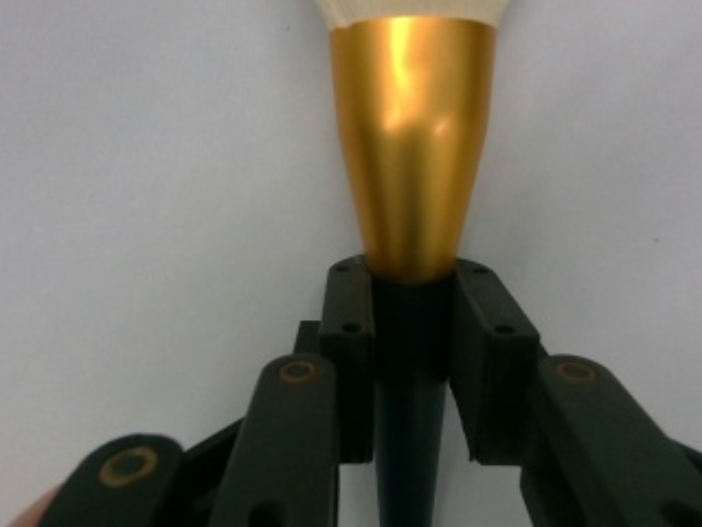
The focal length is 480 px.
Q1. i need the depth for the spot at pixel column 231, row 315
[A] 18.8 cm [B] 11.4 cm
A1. [B] 11.4 cm

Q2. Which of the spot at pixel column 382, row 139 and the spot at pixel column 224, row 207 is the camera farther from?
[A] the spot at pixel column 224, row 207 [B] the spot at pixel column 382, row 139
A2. [A] the spot at pixel column 224, row 207

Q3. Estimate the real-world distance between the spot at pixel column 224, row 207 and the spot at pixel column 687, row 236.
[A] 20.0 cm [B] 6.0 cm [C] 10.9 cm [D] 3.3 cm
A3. [C] 10.9 cm

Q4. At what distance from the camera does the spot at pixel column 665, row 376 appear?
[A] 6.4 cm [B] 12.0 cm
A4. [B] 12.0 cm

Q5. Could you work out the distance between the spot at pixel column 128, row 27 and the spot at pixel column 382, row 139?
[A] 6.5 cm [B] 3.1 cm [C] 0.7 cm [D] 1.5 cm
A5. [A] 6.5 cm

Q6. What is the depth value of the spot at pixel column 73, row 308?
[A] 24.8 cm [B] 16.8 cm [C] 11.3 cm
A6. [C] 11.3 cm

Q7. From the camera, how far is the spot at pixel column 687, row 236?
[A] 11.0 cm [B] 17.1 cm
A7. [A] 11.0 cm

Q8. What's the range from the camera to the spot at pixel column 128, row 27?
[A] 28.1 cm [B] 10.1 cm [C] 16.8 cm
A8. [B] 10.1 cm

